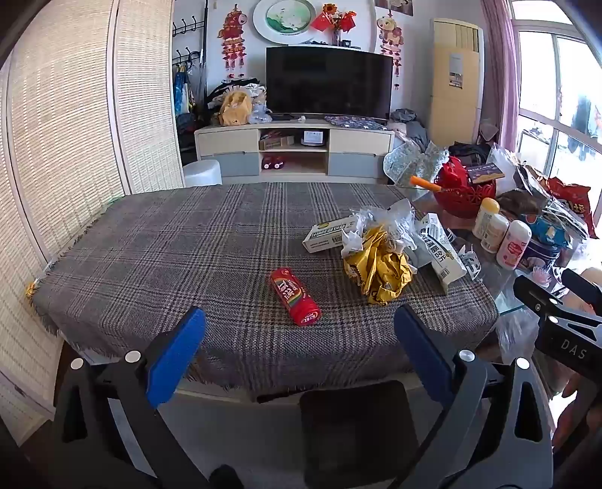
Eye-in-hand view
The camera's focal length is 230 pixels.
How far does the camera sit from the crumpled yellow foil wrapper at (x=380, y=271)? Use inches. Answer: Its depth is about 11.3 in.
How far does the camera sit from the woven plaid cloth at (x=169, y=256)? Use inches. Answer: Its depth is about 15.5 in.
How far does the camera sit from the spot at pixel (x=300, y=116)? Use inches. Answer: Its depth is about 68.8 in.
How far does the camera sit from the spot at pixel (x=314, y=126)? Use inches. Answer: Its depth is about 59.1 in.
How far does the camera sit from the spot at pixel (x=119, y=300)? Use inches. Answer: Its depth is about 11.5 in.
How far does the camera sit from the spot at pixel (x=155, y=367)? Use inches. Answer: Its depth is about 2.4 in.
